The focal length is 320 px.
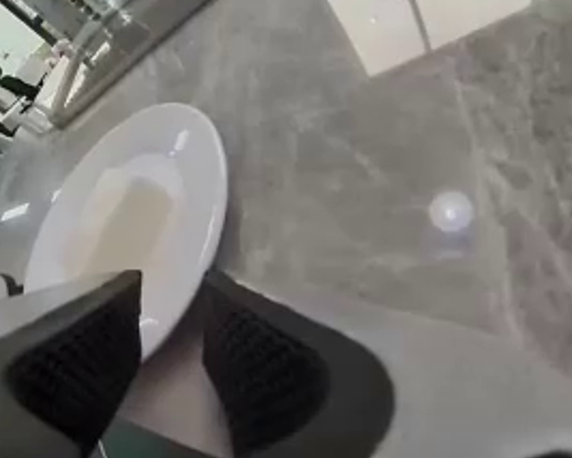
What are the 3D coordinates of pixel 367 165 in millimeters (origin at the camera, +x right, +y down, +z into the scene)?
(28, -20, 115)

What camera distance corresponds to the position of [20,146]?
363 millimetres

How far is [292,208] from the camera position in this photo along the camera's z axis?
0.123m

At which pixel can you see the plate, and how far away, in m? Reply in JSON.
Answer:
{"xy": [146, 185], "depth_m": 0.140}

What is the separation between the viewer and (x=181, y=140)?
0.143 m

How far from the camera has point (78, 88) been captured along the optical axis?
1.013 ft

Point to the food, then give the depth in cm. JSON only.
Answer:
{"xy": [114, 217], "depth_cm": 14.3}

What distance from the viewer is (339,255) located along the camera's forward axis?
0.359 ft

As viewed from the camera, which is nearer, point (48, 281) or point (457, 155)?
point (457, 155)

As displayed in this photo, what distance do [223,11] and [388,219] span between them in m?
0.200

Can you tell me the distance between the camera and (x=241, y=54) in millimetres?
173

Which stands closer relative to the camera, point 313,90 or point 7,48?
point 313,90

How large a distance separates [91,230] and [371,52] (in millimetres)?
157

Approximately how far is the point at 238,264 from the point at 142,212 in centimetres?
5.2

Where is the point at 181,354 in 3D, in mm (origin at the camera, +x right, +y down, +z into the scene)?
(-35, 47, 117)

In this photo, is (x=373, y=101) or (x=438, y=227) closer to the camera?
(x=438, y=227)

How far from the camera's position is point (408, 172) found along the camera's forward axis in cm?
10.8

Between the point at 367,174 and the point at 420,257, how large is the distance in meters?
0.032

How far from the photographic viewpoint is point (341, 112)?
0.127 metres
